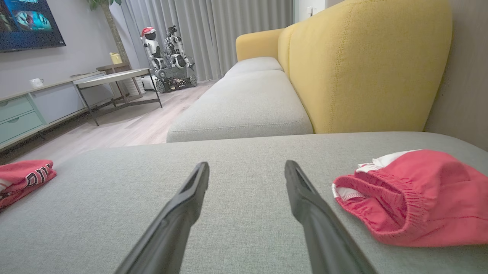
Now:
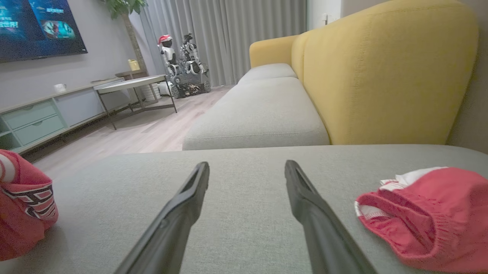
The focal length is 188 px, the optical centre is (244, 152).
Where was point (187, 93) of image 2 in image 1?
[173, 88]
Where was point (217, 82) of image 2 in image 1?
[203, 76]
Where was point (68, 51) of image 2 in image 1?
[44, 44]
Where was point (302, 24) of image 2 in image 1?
[289, 17]
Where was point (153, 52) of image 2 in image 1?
[136, 45]
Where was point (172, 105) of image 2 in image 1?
[157, 99]
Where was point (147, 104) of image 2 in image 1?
[131, 99]
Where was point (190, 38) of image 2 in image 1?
[175, 30]
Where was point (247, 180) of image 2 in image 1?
[229, 168]
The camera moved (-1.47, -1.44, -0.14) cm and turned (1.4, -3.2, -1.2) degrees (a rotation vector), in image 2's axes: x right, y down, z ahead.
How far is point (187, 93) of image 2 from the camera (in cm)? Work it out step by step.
Same point in image 1: (173, 88)
Lens distortion: small
Corrected for the turn = (173, 88) rotated by (-1.4, 3.2, 1.2) degrees = (187, 93)
Disparity in x = 187 − 187 = 0 px, too small to triangulate
Estimated depth ≈ 330.6 cm
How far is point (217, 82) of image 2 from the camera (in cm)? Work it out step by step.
Same point in image 1: (203, 76)
Lens distortion: small
Corrected for the turn = (203, 76) rotated by (-1.4, 3.2, 1.2) degrees = (216, 81)
Disparity in x = 216 − 217 = -1 px, too small to triangulate
Estimated depth ≈ 381.4 cm
